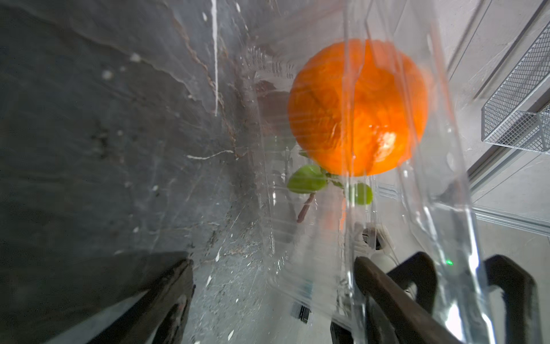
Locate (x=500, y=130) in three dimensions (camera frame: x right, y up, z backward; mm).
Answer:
(411, 58, -348)

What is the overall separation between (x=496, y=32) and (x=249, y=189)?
519 millimetres

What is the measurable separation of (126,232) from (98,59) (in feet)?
0.164

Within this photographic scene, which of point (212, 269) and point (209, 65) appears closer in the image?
point (209, 65)

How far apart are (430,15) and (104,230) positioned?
20.99 inches

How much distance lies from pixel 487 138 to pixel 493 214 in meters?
0.508

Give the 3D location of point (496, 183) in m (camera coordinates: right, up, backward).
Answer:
(0.670, -0.054, -0.580)

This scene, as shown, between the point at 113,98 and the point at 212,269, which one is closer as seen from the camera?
the point at 113,98

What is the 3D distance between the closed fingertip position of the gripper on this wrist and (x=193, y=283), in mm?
44

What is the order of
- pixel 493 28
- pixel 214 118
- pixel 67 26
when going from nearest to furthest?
pixel 67 26
pixel 214 118
pixel 493 28

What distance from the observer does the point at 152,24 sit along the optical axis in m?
0.061

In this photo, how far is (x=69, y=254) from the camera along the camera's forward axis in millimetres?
53

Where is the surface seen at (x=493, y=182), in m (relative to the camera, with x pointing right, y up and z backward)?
(0.659, -0.052, -0.578)

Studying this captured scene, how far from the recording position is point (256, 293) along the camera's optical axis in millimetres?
191

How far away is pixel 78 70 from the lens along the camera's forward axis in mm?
48

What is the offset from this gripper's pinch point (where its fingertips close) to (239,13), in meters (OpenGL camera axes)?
(-0.018, 0.121, -0.001)

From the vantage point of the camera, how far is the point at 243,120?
0.116m

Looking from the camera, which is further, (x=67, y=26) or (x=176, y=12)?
(x=176, y=12)

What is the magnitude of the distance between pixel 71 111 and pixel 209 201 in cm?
6.3

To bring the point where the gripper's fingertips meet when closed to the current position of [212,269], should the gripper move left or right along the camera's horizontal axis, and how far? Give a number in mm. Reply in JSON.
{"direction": "left", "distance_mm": 37}

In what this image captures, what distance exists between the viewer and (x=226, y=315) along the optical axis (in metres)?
0.142

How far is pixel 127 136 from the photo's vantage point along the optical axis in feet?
0.198

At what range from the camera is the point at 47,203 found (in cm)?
4.7

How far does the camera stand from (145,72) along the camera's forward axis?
0.062 m

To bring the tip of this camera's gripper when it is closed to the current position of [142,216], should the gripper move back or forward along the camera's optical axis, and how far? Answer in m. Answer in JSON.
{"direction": "back", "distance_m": 0.026}

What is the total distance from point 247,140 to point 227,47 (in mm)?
50

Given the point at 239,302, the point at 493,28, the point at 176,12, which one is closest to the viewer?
the point at 176,12
